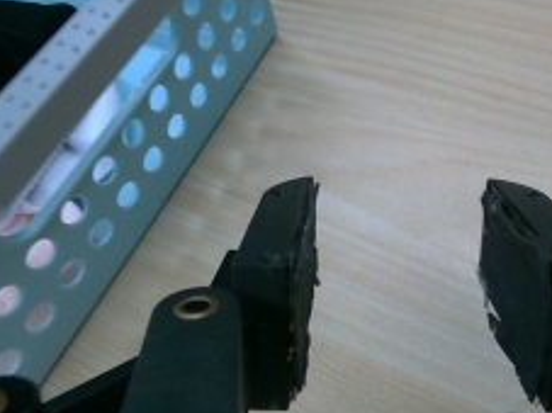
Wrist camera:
**Question:** which one closer to camera, the surface at x=526, y=312 or the basket wall located at x=83, y=173?
**Answer:** The surface at x=526, y=312

**Question:** which one closer to camera, the surface at x=159, y=321 or the surface at x=436, y=20?
**Answer:** The surface at x=159, y=321

**Question:** which one closer to camera, the surface at x=319, y=389 or the surface at x=477, y=13?
**Answer:** The surface at x=319, y=389

